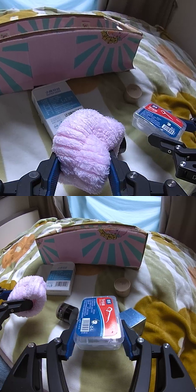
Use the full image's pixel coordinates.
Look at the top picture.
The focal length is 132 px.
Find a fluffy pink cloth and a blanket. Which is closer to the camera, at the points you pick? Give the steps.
Fluffy pink cloth: at (86, 144), depth ≈ 10.5 cm
Blanket: at (14, 136), depth ≈ 18.5 cm
Comparison: 10.5 < 18.5
Answer: fluffy pink cloth
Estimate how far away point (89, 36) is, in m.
0.20
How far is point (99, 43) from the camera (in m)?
0.22
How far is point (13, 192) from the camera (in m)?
0.06
